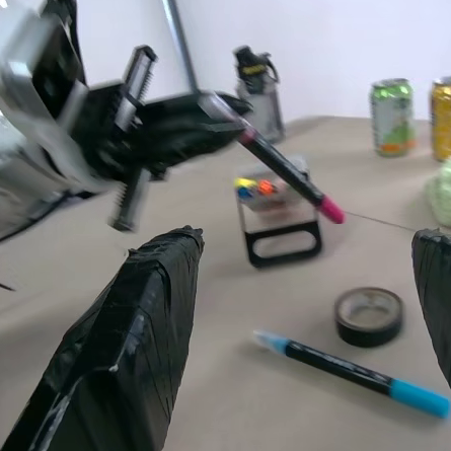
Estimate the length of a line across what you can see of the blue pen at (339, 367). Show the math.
True size: about 14.3 cm
Endpoints: (254, 335), (449, 409)
Size in pixels = sqrt((449 - 254)^2 + (409 - 335)^2) = 209 px
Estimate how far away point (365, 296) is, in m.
0.318
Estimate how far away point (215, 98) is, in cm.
22.8
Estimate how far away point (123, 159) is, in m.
0.228
